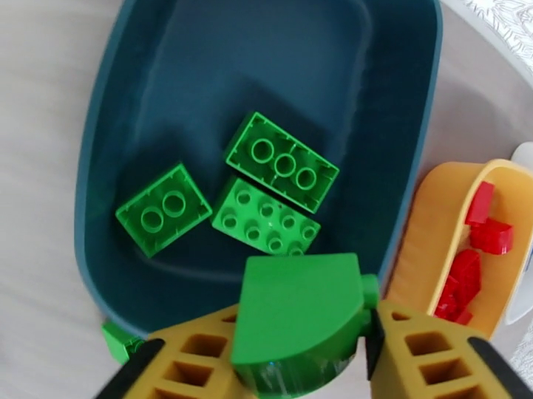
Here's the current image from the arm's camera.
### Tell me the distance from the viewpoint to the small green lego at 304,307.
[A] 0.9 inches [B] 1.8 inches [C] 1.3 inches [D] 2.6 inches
D

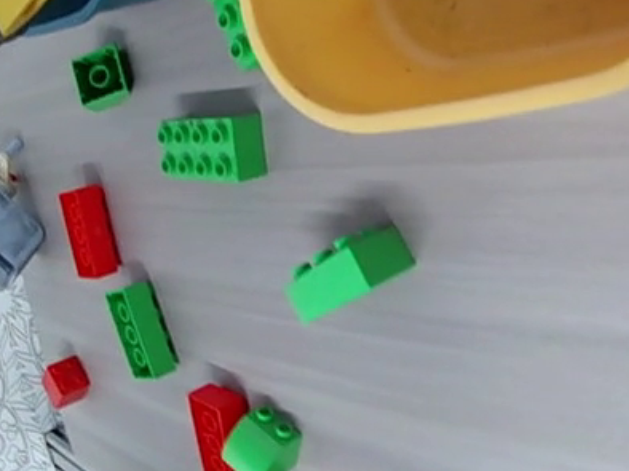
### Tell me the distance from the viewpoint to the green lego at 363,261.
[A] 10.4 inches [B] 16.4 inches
A

